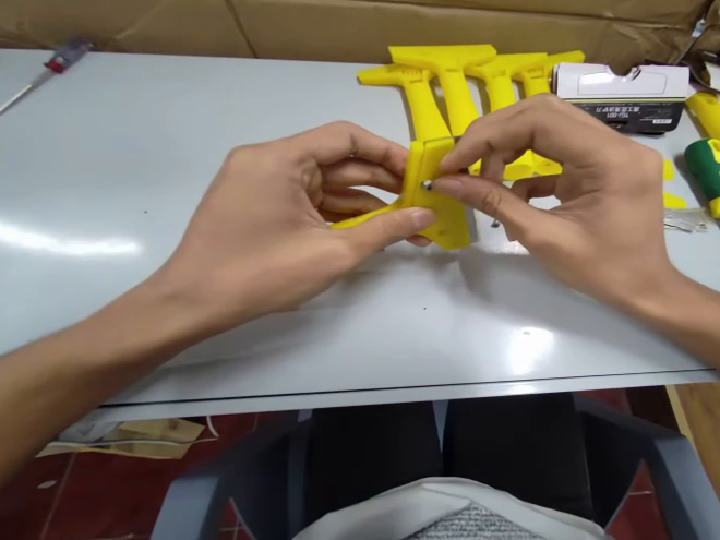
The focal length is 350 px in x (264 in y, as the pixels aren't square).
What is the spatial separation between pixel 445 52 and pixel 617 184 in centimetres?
27.9

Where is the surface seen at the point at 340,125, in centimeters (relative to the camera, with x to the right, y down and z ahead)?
(-0.7, -8.3, 15.7)

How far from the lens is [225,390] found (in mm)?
234

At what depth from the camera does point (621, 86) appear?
24.2 cm

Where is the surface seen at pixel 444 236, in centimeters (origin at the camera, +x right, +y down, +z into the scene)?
(5.1, -2.7, 20.3)

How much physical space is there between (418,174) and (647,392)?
48.72 inches

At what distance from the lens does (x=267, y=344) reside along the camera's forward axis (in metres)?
0.23

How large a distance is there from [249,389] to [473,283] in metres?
0.16

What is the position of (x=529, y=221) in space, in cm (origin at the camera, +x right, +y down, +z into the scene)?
(7.3, -2.8, 13.7)

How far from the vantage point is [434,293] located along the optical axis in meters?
0.23

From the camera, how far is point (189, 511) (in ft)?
1.34

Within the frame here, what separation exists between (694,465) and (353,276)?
0.47m

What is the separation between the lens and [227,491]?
44.4cm

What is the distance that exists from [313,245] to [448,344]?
127 mm

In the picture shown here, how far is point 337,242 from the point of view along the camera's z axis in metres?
0.15

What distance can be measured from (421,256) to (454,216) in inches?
2.24

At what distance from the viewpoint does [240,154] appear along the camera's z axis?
143mm

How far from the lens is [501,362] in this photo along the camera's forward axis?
20.8 centimetres
